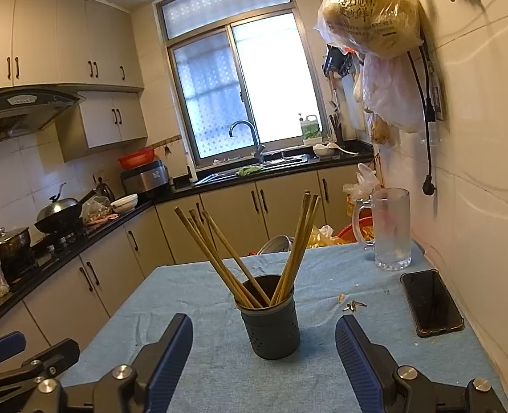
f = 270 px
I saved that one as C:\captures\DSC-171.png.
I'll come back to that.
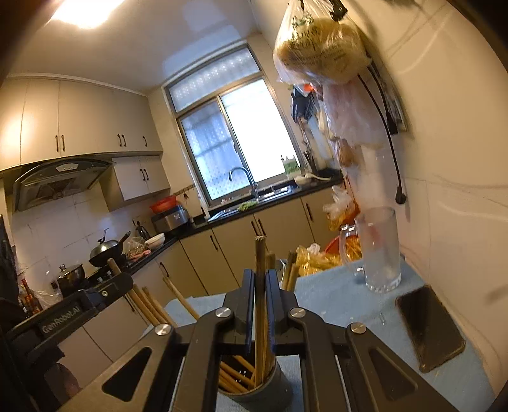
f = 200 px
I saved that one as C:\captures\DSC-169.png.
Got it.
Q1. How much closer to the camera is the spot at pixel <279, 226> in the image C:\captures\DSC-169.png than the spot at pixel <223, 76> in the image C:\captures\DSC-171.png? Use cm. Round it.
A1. 71 centimetres.

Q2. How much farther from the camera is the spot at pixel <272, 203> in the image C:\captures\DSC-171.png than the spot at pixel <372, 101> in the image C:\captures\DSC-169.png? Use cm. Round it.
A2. 125 centimetres.

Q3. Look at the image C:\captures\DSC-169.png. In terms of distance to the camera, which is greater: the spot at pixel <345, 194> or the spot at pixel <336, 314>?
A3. The spot at pixel <345, 194>.

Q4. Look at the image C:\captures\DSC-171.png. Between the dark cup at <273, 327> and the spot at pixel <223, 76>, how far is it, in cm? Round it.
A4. 223 centimetres.

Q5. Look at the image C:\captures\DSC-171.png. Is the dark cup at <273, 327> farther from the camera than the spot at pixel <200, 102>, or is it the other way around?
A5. The spot at pixel <200, 102>.

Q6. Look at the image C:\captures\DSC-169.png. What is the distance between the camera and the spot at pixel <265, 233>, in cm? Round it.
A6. 148 centimetres.

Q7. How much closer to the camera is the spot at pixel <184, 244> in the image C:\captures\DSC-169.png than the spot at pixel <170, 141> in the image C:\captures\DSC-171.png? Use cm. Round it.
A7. 59 centimetres.

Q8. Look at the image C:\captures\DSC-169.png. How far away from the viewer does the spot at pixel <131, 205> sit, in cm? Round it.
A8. 176 centimetres.

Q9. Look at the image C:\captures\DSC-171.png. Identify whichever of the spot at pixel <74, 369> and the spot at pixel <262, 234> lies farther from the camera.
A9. The spot at pixel <262, 234>.

